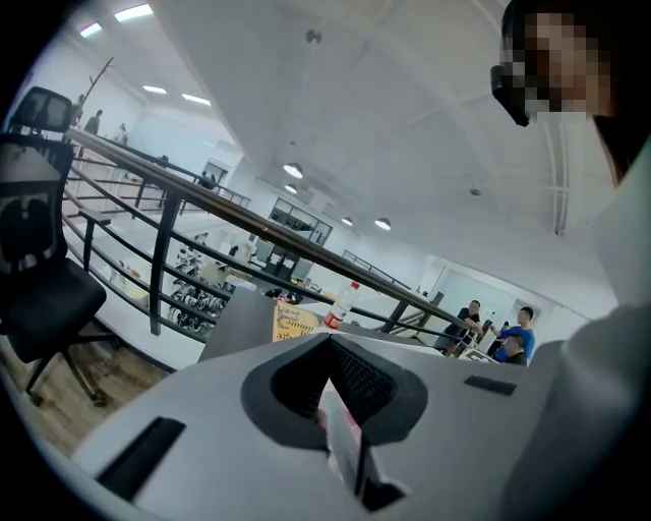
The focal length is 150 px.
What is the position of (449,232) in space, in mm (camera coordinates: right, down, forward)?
(3566, -785, 3829)

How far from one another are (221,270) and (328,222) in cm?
548.1

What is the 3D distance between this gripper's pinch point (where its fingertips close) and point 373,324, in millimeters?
3253

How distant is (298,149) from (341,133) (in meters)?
1.730

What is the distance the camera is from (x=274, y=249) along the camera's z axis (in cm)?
785.0

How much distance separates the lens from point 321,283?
27.148 feet

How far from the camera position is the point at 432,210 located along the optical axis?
3.970m

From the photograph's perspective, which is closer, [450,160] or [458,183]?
[450,160]

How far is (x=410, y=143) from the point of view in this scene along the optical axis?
2.497 meters

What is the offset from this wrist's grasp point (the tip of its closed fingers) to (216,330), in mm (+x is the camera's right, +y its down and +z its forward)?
(-277, 118, 194)

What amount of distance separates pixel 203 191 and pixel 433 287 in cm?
595.5

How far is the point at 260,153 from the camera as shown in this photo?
13.510 ft

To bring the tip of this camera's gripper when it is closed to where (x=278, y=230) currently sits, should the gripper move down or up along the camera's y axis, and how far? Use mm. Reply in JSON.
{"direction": "up", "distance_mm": 174}

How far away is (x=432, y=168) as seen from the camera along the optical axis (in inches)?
107.53

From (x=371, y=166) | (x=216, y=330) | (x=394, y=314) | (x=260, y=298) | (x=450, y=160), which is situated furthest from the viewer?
(x=371, y=166)

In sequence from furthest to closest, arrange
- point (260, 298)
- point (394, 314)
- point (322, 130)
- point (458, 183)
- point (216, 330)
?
point (322, 130) → point (458, 183) → point (394, 314) → point (260, 298) → point (216, 330)

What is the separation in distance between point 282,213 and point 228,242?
3.038 meters

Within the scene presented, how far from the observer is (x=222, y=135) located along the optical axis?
341.5cm

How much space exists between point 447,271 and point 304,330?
5954 mm

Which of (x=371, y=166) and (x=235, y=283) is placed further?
(x=235, y=283)

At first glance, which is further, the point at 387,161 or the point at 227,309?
the point at 387,161

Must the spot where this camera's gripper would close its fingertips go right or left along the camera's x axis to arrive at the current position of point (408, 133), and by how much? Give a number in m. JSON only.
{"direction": "right", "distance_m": 1.550}

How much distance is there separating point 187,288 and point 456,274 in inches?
342.75

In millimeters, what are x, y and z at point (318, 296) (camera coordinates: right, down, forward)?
(-47, 192, 772)

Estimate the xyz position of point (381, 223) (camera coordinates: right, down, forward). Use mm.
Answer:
(1648, -1095, 4502)

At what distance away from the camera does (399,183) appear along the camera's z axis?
380.9cm

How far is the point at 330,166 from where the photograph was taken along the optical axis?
448.5 centimetres
